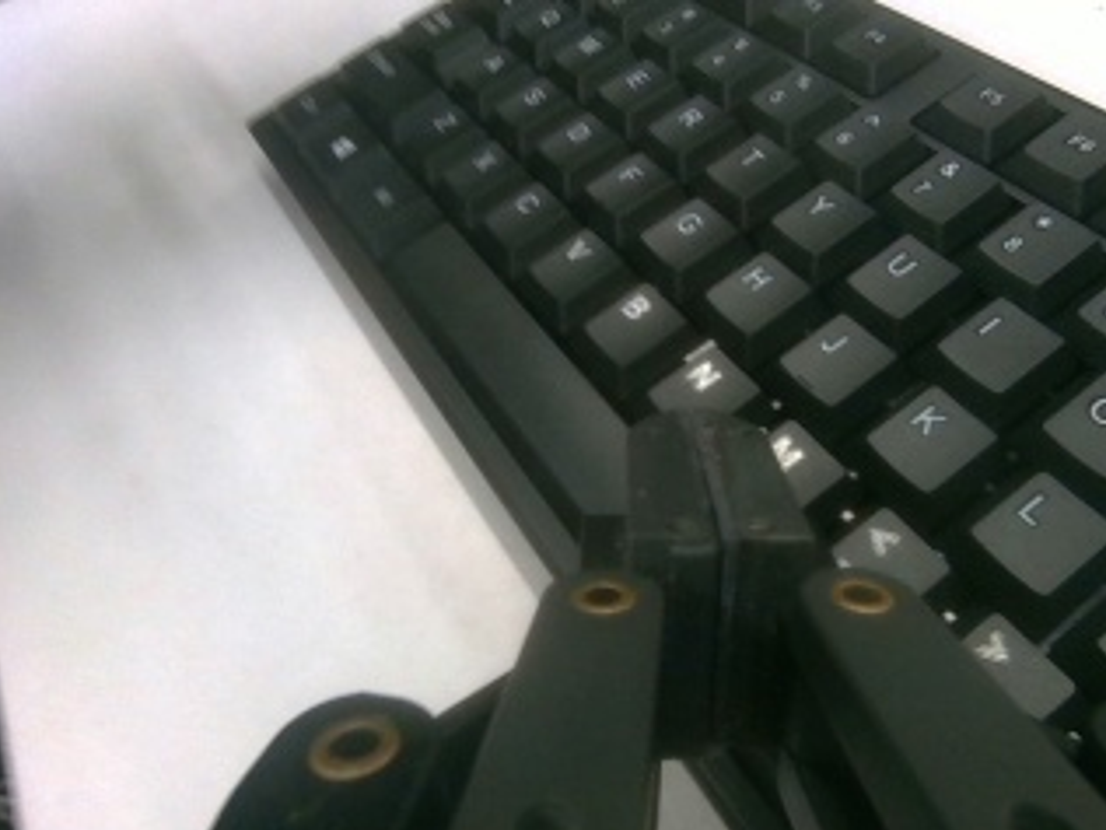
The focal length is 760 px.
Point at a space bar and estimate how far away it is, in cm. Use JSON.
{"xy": [565, 432], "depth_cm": 12.5}
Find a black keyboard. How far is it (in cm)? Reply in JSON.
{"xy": [750, 208], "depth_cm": 14.0}
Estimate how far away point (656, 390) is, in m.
0.123
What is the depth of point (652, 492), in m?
0.082
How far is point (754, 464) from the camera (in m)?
0.086
